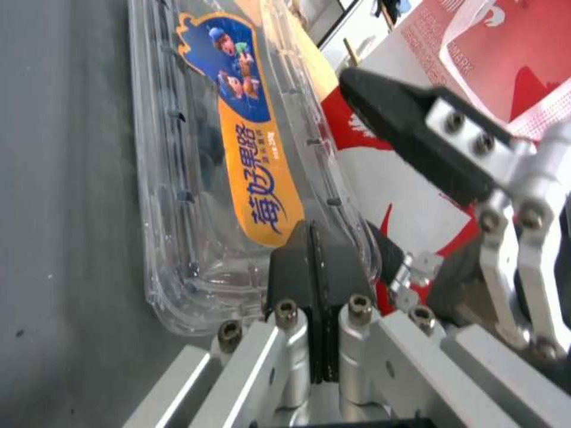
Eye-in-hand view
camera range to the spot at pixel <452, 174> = 9.1 cm
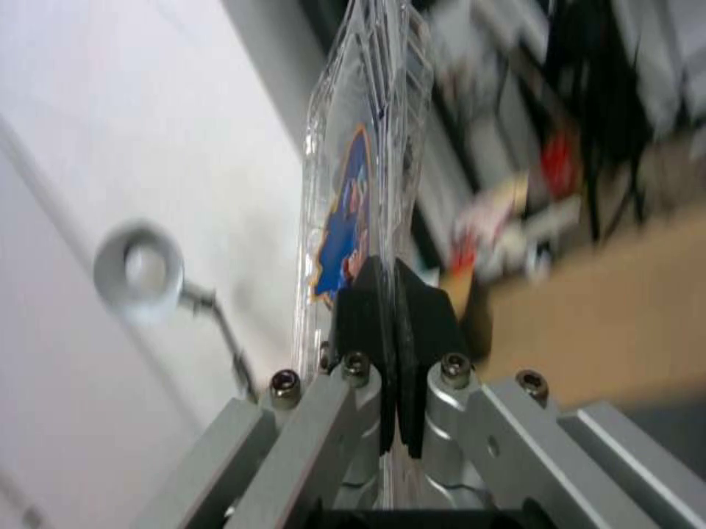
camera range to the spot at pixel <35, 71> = 86.5 cm
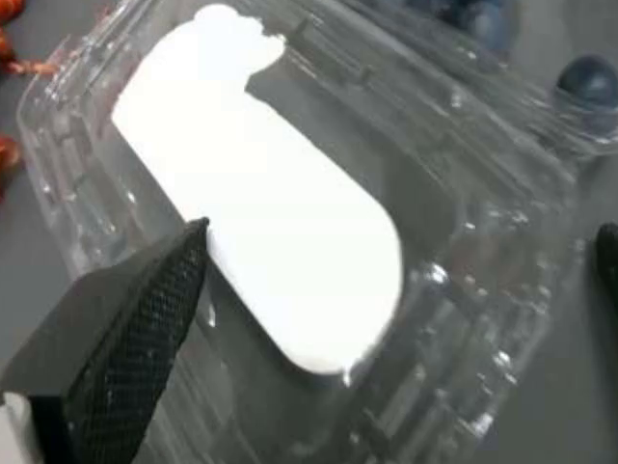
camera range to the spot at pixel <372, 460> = 10.5 cm
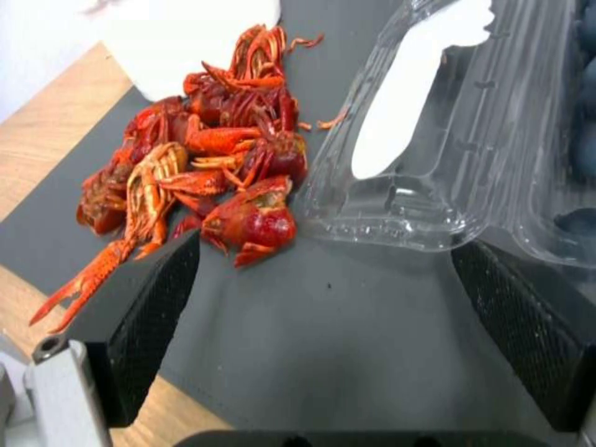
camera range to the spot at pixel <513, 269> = 8.7 cm
